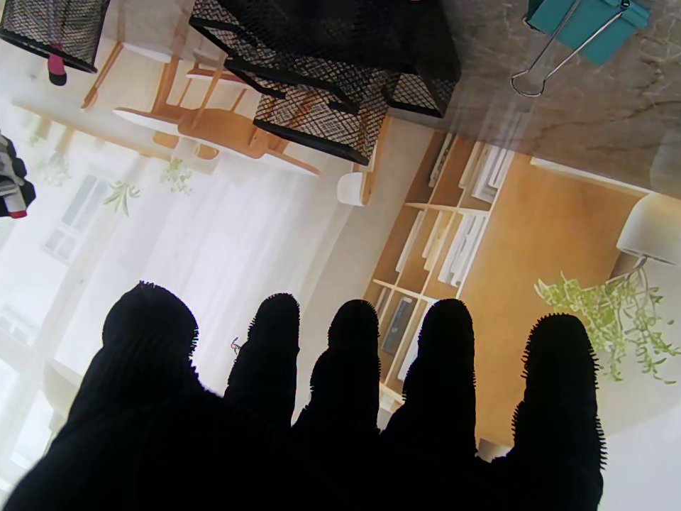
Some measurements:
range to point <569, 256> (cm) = 48.1
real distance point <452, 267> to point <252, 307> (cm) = 27.6
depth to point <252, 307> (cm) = 54.2
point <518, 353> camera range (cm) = 47.6
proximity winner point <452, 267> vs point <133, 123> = point <452, 267>
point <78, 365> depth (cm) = 58.8
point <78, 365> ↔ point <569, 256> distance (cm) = 71.7
